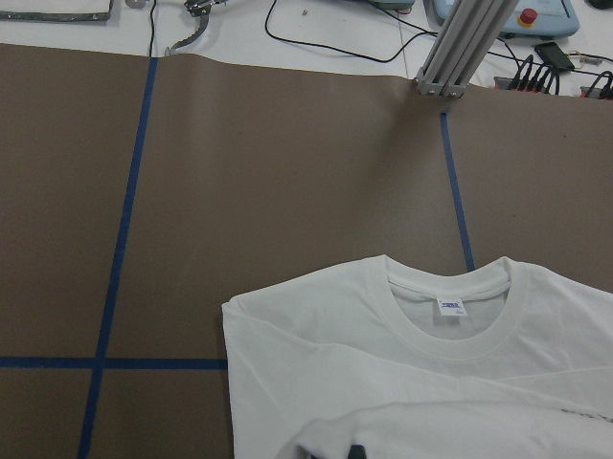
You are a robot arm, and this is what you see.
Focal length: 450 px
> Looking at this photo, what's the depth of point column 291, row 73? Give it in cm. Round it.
62 cm
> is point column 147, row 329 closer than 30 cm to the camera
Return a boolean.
false
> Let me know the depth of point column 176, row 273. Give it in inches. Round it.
19 in
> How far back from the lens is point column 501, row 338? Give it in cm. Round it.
49 cm
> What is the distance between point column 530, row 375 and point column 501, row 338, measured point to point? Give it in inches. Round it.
2 in
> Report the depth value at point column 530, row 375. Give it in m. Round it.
0.48 m
